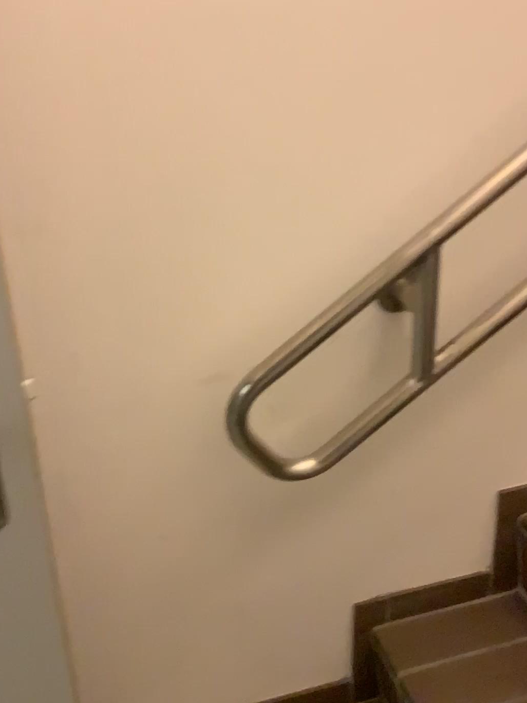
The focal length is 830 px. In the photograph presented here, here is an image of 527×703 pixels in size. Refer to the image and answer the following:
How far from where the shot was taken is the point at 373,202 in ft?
3.76

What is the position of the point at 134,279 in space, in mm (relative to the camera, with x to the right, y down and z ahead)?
(-171, -95, 1089)

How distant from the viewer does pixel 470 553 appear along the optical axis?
1.52 m

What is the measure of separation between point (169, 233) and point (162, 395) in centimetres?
24

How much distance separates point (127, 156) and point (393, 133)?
36cm

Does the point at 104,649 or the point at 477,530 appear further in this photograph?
the point at 477,530

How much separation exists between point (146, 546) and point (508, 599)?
2.27 ft

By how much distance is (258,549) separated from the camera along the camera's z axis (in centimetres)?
136

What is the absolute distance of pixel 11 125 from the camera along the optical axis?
95 centimetres

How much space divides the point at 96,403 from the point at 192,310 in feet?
0.63

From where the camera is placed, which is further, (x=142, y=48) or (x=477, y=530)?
(x=477, y=530)

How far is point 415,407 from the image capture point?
133 centimetres

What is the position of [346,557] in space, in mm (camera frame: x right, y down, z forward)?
(141, 348, 1429)

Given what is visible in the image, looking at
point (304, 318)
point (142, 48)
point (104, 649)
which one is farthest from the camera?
point (104, 649)

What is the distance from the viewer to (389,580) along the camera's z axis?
1.48 metres

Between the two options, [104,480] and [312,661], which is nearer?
[104,480]

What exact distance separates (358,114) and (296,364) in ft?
1.22

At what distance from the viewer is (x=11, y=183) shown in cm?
98

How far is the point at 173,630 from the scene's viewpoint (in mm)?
1380

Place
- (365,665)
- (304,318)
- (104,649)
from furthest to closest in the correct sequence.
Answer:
(365,665)
(104,649)
(304,318)

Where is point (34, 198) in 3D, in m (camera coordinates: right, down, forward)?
(-0.28, -0.19, 1.00)

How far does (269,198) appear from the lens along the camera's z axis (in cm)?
110

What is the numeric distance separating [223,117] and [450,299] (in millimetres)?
451
